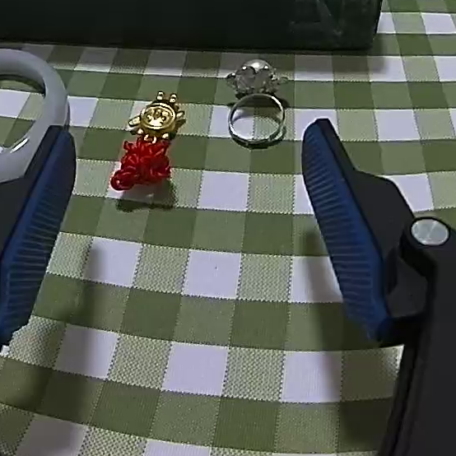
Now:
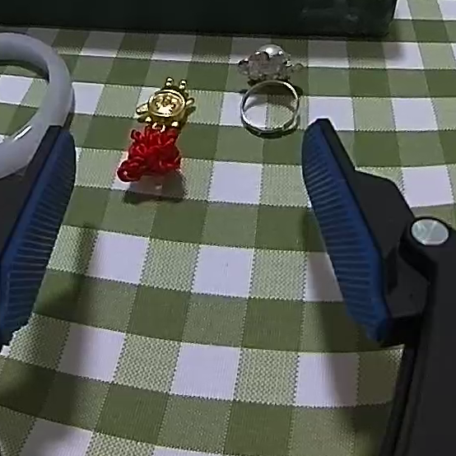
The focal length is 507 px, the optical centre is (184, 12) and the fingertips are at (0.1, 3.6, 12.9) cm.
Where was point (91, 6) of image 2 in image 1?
[86, 22]
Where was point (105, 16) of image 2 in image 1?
[100, 31]
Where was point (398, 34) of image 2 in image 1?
[382, 48]
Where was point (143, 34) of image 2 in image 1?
[136, 50]
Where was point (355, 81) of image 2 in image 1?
[339, 93]
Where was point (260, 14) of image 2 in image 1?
[248, 29]
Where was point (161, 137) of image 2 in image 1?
[152, 148]
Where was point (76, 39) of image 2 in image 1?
[71, 54]
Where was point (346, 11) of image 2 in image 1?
[332, 25]
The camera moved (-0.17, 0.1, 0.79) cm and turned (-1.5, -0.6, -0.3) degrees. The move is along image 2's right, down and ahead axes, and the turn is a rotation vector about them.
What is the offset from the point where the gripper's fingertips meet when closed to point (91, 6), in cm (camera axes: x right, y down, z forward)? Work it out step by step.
Same point in image 1: (86, 22)
Lens distortion: small
With the camera's turn undone = (86, 22) rotated by (1.5, 0.6, 0.3) degrees = (91, 8)
Shift in y = 8 - 6 = 2 px, too small to triangulate
Depth ≈ 20.0 cm
Right of the camera = (x - centre x) * depth / focal length = (91 - 184) * 20.0 / 507 = -3.7 cm
Down from the camera = (y - centre y) * depth / focal length = (6 - 12) * 20.0 / 507 = -0.2 cm
Offset = (right, down, depth) - fingertips = (-3.7, -0.2, 20.0) - (0.1, 3.6, 12.9) = (-3.8, -3.8, 7.1) cm
Between the fingers? no
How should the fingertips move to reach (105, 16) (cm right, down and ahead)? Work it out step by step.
Same point in image 1: (100, 31)
Lens distortion: small
With the camera's turn undone = (100, 31) rotated by (1.5, 0.6, 0.3) degrees = (105, 17)
Shift in y = 17 - 16 = 1 px, too small to triangulate
Depth ≈ 20.2 cm
Right of the camera = (x - centre x) * depth / focal length = (105 - 184) * 20.2 / 507 = -3.1 cm
Down from the camera = (y - centre y) * depth / focal length = (16 - 12) * 20.2 / 507 = 0.2 cm
Offset = (right, down, depth) - fingertips = (-3.1, 0.2, 20.2) - (0.1, 3.6, 12.9) = (-3.2, -3.4, 7.3) cm
Between the fingers? no
